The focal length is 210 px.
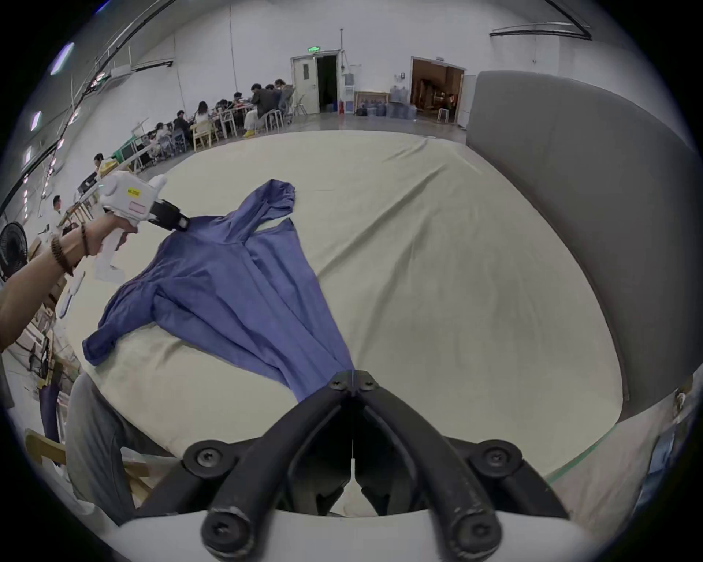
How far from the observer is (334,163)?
2.062 feet

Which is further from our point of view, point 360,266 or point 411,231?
point 411,231

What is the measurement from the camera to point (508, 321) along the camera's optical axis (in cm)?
25.9

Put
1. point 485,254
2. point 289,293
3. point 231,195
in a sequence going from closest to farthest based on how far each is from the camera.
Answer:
point 289,293, point 485,254, point 231,195

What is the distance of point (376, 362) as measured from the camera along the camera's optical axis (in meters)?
0.235

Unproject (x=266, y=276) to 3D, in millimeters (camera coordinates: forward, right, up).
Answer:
(311, -134, 7)

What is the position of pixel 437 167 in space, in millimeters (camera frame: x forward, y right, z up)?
(629, 305, 402)

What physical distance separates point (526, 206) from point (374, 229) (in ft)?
1.863

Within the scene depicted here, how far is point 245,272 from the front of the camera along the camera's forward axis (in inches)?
12.42

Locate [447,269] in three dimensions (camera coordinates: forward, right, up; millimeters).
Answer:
(327, 161, 20)

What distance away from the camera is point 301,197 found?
47.9cm

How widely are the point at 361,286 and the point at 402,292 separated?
62 mm

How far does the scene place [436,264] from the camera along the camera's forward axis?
333mm

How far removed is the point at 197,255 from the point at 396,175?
0.563m

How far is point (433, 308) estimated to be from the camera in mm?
280

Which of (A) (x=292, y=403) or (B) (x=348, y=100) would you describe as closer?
(A) (x=292, y=403)

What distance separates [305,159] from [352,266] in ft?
1.871

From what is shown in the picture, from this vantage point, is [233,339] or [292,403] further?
[233,339]

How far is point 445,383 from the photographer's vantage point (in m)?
0.213

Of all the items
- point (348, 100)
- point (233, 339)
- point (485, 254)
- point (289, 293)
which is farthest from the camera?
point (348, 100)

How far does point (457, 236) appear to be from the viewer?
1.259 ft

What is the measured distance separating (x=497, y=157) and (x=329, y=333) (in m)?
1.029

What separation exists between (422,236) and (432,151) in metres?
0.673
